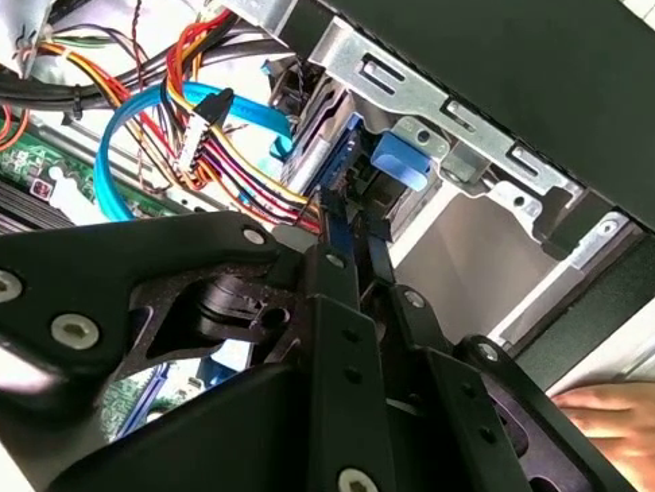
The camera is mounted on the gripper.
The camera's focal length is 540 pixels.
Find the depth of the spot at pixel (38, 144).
11.9 inches

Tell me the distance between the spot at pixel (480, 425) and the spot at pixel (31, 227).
12.5 inches

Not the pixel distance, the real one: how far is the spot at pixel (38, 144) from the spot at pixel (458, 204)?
9.6 inches

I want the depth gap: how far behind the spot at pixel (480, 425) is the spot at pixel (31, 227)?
9.3 inches

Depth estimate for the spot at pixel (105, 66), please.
11.2 inches

